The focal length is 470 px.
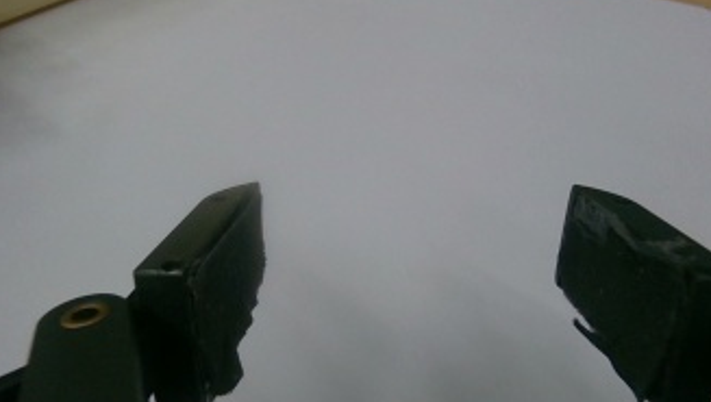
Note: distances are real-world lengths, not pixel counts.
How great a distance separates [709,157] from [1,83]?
0.431 m

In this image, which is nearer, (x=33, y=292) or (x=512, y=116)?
(x=33, y=292)

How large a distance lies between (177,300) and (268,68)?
26.7 centimetres

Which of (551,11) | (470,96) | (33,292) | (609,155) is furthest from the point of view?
(551,11)

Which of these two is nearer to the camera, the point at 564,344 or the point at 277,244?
the point at 564,344

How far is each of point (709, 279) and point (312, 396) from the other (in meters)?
0.135

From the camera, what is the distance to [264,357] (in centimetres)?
17.9

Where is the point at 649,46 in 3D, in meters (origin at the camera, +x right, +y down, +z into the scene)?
(0.197, -0.104, 0.310)

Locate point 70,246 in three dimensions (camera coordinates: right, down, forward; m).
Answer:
(-0.131, 0.021, 0.220)

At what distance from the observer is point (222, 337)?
79mm

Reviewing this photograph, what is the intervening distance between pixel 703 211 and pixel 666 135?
5.5 centimetres

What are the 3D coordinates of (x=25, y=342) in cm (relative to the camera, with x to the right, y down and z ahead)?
(-13.0, 5.6, 18.8)

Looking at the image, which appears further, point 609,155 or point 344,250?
point 609,155

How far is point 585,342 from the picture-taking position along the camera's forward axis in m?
0.175

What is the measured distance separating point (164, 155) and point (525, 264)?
0.194 m

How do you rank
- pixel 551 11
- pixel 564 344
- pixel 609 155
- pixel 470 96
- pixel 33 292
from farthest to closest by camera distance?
pixel 551 11 > pixel 470 96 > pixel 609 155 > pixel 33 292 > pixel 564 344

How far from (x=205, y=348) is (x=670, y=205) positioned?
224 mm

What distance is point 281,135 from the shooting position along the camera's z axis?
0.873ft

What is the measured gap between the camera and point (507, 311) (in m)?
0.186

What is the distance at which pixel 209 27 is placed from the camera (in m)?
0.358

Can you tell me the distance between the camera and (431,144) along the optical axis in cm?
25.5

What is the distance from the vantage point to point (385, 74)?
30.2 centimetres

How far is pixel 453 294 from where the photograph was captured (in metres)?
0.192
